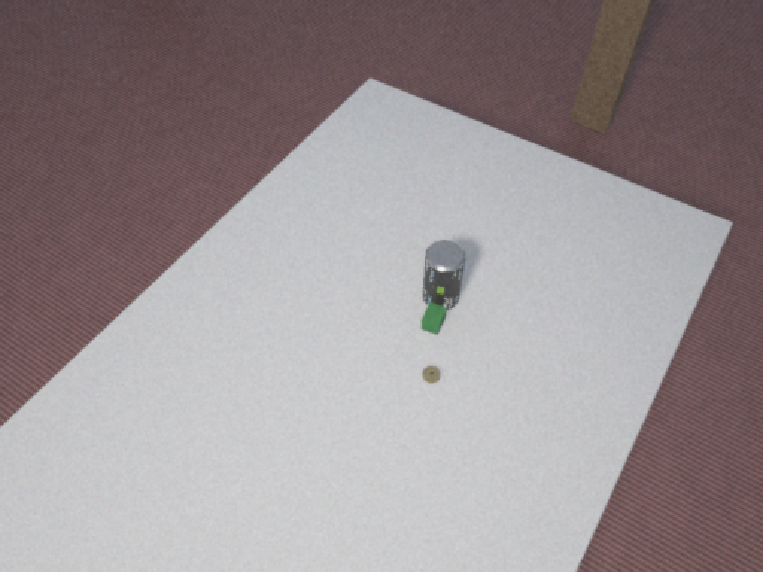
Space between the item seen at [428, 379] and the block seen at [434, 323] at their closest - 6 cm
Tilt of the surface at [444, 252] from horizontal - 0°
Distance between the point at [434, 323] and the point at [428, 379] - 9 cm
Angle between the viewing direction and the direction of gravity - 36°
